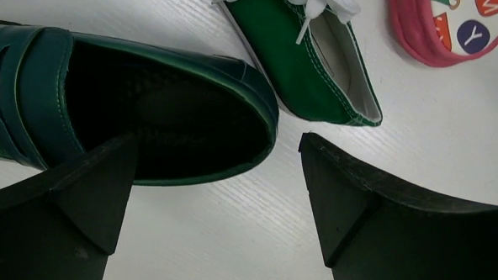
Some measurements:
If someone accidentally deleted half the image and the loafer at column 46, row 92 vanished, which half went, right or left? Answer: left
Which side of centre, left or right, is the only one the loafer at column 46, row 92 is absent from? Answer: right
